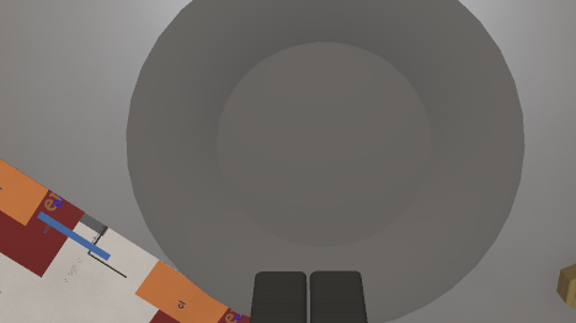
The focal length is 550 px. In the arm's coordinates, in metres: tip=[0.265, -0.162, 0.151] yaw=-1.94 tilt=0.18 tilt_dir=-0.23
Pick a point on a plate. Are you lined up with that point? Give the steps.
Plate: pixel (326, 133)
Where the gripper would land: (314, 143)
Gap right in the picture ~ 0.005 m
Gap up in the picture ~ 0.005 m
Picture right, in the arm's axes = (cos(yaw), sin(yaw)) = (cos(-1.94), sin(-1.94)) = (-0.361, -0.933)
Picture up, in the arm's axes = (-sin(yaw), cos(yaw)) = (0.933, -0.361)
Move = gap right * picture right + gap up * picture up = 0.005 * (-0.361, -0.933) + 0.005 * (0.933, -0.361) = (0.003, -0.006) m
Goal = tip + move = (0.265, -0.162) + (0.003, -0.006) = (0.268, -0.168) m
Distance to move = sqrt(0.003**2 + (-0.006)**2) = 0.007 m
Lined up (within 0.02 m)? 0.007 < 0.02, so yes
